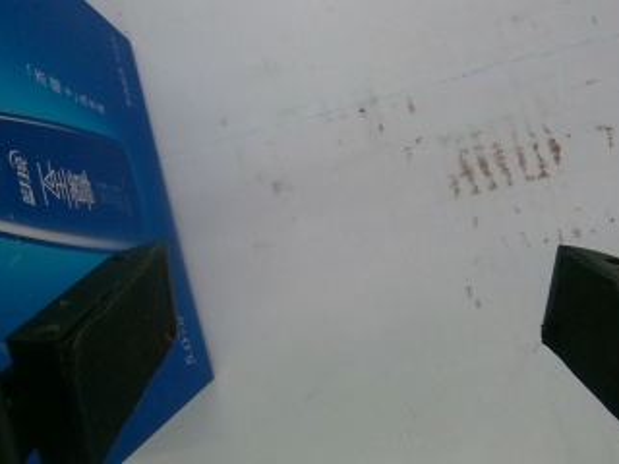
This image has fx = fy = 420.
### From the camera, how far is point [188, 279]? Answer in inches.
11.5 inches.

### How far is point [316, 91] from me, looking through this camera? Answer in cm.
28.2 centimetres.

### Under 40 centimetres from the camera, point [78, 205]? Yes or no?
Yes.

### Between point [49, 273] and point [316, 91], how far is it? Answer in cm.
19.3 centimetres.

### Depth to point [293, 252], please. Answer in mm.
284 millimetres.

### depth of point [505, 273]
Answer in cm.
26.8 centimetres.

